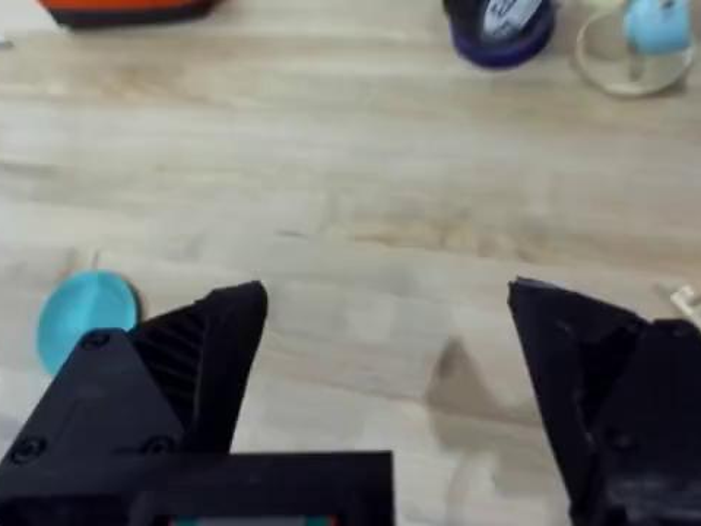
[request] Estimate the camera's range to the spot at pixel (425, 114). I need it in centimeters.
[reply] Estimated at 52.1 cm.
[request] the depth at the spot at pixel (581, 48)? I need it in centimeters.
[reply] I'd say 48.4 cm.
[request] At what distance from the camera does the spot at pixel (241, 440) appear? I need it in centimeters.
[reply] Its depth is about 49.2 cm.
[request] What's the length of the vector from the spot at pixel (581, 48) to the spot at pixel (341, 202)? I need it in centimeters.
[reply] That's roughly 26.9 cm.
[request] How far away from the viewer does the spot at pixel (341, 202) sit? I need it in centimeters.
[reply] It's about 52.2 cm away.
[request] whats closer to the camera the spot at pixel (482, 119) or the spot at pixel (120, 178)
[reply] The nearer one is the spot at pixel (482, 119).
